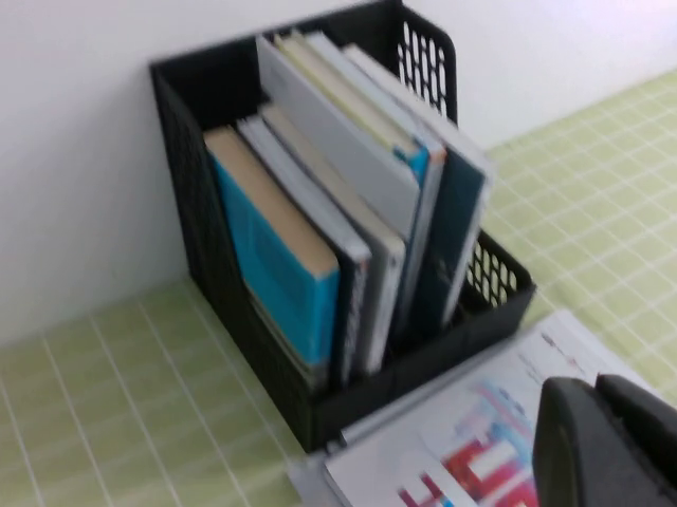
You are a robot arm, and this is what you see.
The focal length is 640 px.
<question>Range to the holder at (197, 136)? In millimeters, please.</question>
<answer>476 millimeters</answer>
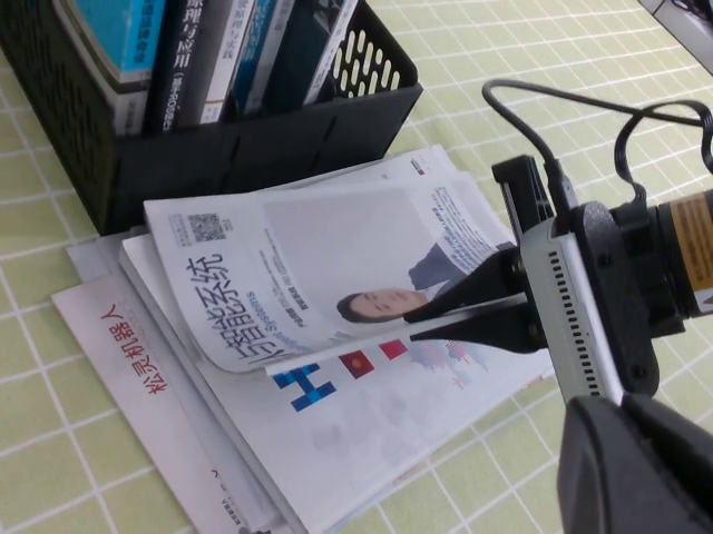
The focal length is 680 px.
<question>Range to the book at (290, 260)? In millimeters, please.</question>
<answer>463 millimeters</answer>
